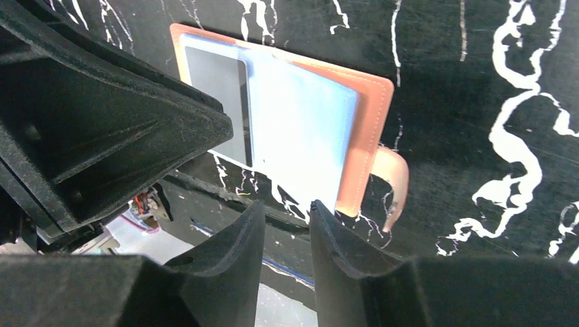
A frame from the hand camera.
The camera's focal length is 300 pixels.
Query: From the camera, how far is the point at column 298, row 147 (m)?
Result: Approx. 0.20m
Query: Can you tell how far the point at column 362, row 125 is from the camera (m)?
Result: Approx. 0.17m
Query: Tell me how far into the scene the point at column 117, row 178 sits, measured from the camera. Measure in m.
Result: Approx. 0.13m
Query: Determine whether the point at column 194, row 212 is positioned at a distance of less than 0.2m from the camera. Write 1 for yes and 0 for no.
Result: 0
Query: Can you tell how far the point at column 231, row 43 is from the camera (m)?
Result: Approx. 0.19m
Query: How far away from the viewer does the point at column 162, row 45 sit (m)?
Result: Approx. 0.23m
